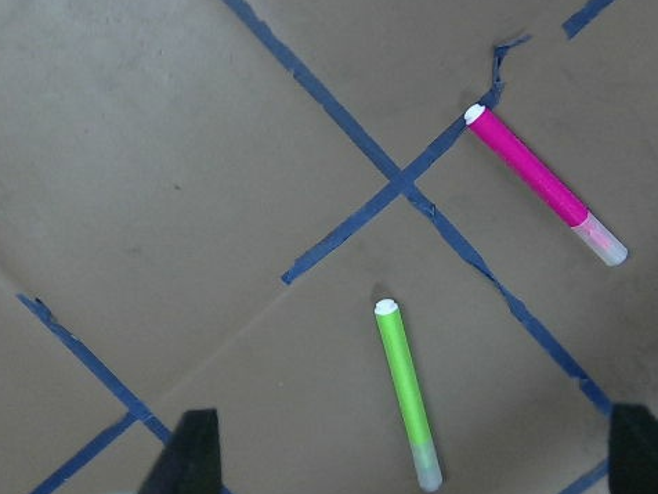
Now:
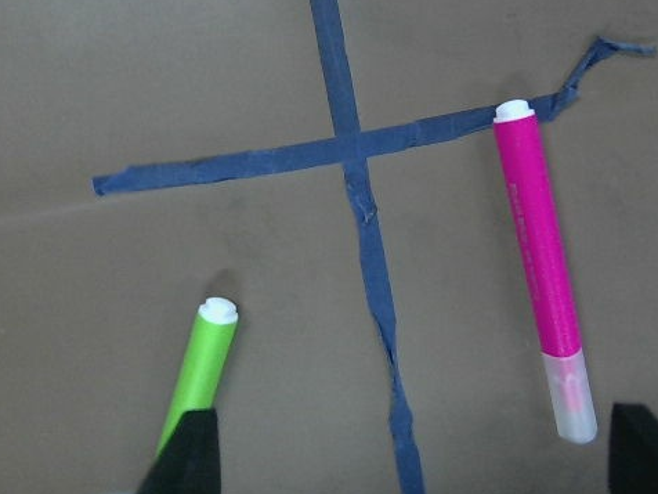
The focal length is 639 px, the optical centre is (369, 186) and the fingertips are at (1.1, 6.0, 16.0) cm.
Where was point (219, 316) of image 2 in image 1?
[387, 309]
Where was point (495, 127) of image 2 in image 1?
[470, 126]
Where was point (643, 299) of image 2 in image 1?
[608, 165]
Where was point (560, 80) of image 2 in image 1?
[489, 81]
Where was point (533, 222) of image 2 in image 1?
[520, 163]
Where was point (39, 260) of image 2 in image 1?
[278, 336]
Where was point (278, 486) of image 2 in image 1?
[473, 383]
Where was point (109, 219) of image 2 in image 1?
[301, 293]
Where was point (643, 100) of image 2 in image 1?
[540, 63]
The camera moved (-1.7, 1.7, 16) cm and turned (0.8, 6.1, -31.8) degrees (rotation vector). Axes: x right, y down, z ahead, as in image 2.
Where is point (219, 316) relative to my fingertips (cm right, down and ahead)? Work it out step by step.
Same point in image 1: (387, 309)
Lens distortion: small
Without the rotation = (387, 309) rotated by (-0.8, -6.1, 31.8) degrees = (251, 291)
Disparity in x = 251 - 219 = 32 px
Pixels from centre = 251 - 369 = -118 px
Depth = (focal length * move right - pixels from centre * move ahead) / disparity = (639 * (-1.7) - (-118) * 16) / 32 = (-1086.3 - (-1888)) / 32 = 801.7 / 32 = 25.1 cm
Right of the camera = (x - centre x) * depth / focal length = (219 - 369) * 25.1 / 639 = -5.9 cm
Down from the camera = (y - centre y) * depth / focal length = (316 - 186) * 25.1 / 639 = 5.1 cm
Offset = (right, down, depth) - fingertips = (-5.9, 5.1, 25.1) - (1.1, 6.0, 16.0) = (-7.0, -0.9, 9.1) cm
Is that point where the fingertips would close? no
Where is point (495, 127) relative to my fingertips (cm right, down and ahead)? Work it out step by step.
Same point in image 1: (470, 126)
Lens distortion: small
Without the rotation = (470, 126) rotated by (-0.8, -6.1, 31.8) degrees = (418, 178)
Disparity in x = 418 - 495 = -77 px
Pixels from centre = 418 - 369 = 49 px
Depth = (focal length * move right - pixels from centre * move ahead) / disparity = (639 * (-1.7) - 49 * 16) / (-77) = (-1086.3 - 784) / (-77) = -1870.3 / (-77) = 24.3 cm
Right of the camera = (x - centre x) * depth / focal length = (495 - 369) * 24.3 / 639 = 4.8 cm
Down from the camera = (y - centre y) * depth / focal length = (127 - 186) * 24.3 / 639 = -2.2 cm
Offset = (right, down, depth) - fingertips = (4.8, -2.2, 24.3) - (1.1, 6.0, 16.0) = (3.7, -8.2, 8.3) cm
Is that point where the fingertips would close? no
